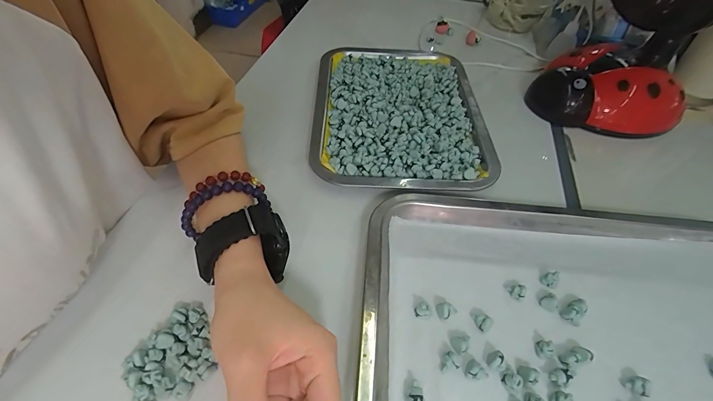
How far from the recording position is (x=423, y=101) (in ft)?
1.362

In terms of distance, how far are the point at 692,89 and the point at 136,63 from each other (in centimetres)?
67.2

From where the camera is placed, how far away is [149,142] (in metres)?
0.307

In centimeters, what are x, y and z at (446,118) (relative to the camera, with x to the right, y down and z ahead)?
(10.1, -9.2, 38.9)

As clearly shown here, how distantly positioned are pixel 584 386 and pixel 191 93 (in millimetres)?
353

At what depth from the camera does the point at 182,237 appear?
1.098 ft

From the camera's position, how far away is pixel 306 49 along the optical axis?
834 millimetres

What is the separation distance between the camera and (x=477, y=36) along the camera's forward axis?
572 mm

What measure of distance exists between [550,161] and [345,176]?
0.514 meters

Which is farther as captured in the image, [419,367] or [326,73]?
[326,73]

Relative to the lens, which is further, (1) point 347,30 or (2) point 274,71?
(2) point 274,71

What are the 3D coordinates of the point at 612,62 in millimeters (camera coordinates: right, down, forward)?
(344, -185, 466)

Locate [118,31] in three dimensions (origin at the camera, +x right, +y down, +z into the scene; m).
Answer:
(-0.150, -0.107, 0.216)

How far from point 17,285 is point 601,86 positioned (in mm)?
577

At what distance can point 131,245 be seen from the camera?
30.2 cm

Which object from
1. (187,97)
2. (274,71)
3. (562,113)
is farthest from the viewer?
(274,71)

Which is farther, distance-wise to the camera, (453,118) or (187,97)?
(453,118)

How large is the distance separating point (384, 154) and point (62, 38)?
253mm

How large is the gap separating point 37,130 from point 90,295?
15.7cm

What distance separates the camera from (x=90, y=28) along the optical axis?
207mm

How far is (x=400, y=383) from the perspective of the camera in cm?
23.2

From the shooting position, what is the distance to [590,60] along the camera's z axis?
18.23 inches

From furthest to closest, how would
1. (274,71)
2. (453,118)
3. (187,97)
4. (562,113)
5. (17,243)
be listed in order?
1. (274,71)
2. (562,113)
3. (453,118)
4. (187,97)
5. (17,243)
